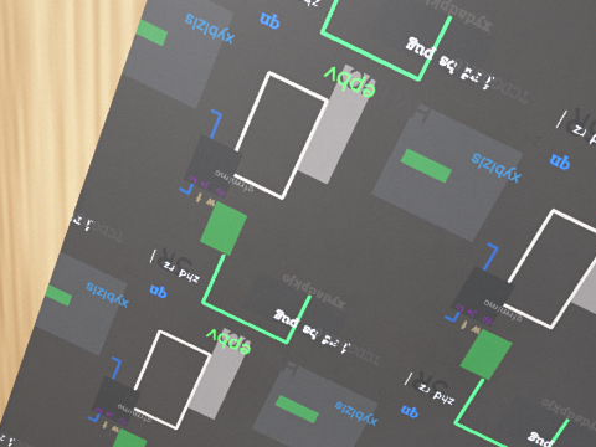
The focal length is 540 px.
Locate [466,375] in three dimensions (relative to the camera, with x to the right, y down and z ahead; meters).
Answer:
(0.046, 0.042, 0.147)

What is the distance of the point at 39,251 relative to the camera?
7.25 inches

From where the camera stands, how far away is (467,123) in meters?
0.131

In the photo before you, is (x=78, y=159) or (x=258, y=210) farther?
(x=78, y=159)

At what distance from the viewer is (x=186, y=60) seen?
5.39 inches

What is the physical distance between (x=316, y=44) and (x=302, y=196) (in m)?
0.038

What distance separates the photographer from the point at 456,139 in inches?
5.22

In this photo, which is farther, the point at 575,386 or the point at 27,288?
the point at 27,288

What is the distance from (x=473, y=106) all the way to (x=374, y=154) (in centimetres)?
2.7

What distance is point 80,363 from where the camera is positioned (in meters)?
0.163

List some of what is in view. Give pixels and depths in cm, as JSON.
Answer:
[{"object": "book", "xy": [385, 229], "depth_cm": 14.1}]

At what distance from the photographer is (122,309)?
0.157 meters

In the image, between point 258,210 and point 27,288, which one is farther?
point 27,288

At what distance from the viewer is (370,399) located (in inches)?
6.03

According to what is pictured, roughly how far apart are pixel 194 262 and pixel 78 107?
0.211ft

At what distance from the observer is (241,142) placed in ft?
0.460

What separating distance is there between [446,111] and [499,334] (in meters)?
0.061

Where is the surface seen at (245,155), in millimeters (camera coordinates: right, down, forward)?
(-14, -18, 141)
